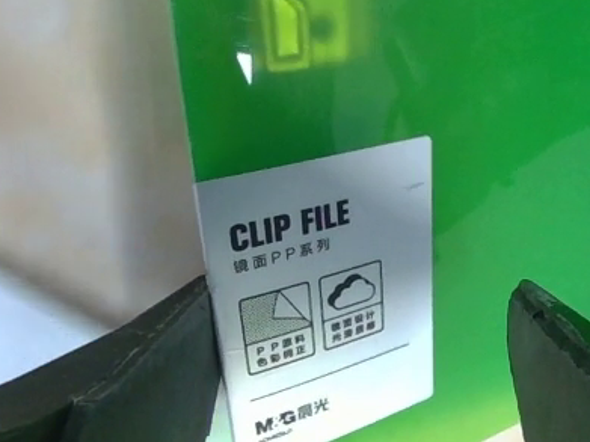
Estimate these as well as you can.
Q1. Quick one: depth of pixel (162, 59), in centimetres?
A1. 13.4 cm

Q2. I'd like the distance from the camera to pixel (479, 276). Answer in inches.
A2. 7.1 in

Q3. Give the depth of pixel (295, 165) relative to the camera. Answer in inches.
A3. 5.6 in

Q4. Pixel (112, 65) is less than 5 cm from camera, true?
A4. No

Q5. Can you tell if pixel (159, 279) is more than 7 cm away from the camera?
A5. Yes

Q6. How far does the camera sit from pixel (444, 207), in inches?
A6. 6.5 in

